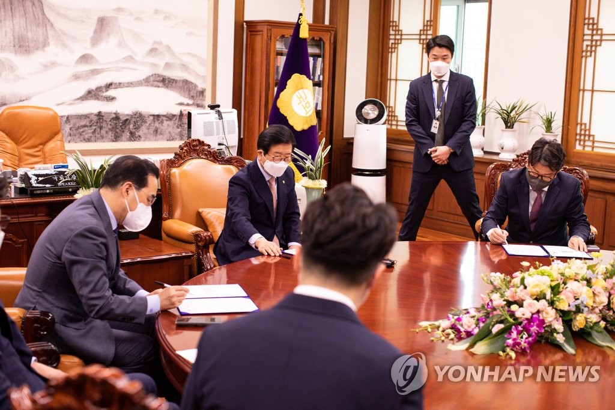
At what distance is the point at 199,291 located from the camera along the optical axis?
2508 mm

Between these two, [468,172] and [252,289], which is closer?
[252,289]

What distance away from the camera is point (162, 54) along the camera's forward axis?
6922mm

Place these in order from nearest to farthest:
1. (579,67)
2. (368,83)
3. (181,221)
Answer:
(181,221) < (579,67) < (368,83)

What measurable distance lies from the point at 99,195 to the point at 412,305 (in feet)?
3.75

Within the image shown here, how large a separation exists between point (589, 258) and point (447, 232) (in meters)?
4.15

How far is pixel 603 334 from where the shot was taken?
2197 mm

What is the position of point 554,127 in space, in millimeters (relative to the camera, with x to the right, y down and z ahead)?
(2207, -691, 6461)

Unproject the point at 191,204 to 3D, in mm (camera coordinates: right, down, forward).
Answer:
(-711, -2, 4441)

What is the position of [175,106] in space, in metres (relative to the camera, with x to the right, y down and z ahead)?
(-1.30, -0.97, 7.08)

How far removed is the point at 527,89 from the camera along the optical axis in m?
6.69

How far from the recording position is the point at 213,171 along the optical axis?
4.57 metres

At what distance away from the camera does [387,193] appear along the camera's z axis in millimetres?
7887

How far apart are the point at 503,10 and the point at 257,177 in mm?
4194

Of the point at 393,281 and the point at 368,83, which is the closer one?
the point at 393,281

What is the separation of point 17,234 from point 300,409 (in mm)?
3664

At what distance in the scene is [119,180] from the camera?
8.24 feet

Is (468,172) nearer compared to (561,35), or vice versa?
(468,172)

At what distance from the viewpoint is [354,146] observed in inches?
295

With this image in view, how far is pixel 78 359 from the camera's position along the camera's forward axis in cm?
237

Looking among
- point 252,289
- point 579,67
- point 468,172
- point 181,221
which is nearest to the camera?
point 252,289

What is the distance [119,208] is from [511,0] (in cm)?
530

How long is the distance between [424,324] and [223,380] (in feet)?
3.80
